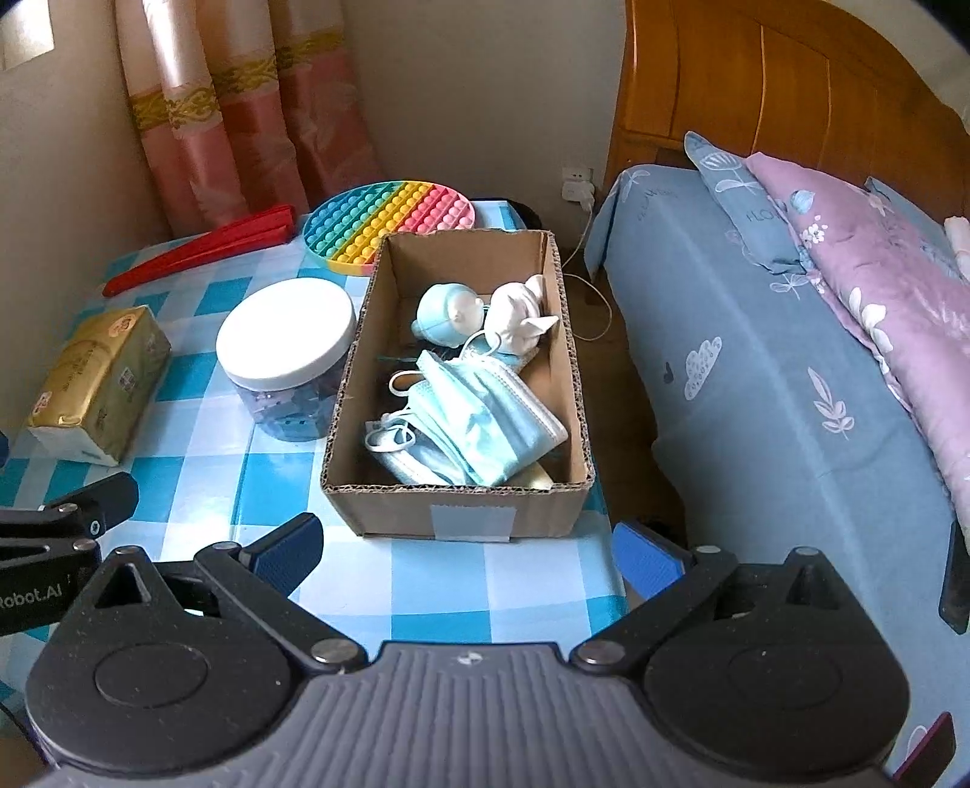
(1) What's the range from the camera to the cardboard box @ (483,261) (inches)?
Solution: ~14.2in
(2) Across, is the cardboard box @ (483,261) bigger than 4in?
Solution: Yes
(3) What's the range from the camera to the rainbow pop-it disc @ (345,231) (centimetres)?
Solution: ~45.8cm
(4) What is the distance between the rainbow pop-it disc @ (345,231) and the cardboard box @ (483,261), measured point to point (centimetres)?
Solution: ~19.3cm
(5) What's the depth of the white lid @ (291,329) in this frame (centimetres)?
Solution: ~27.5cm
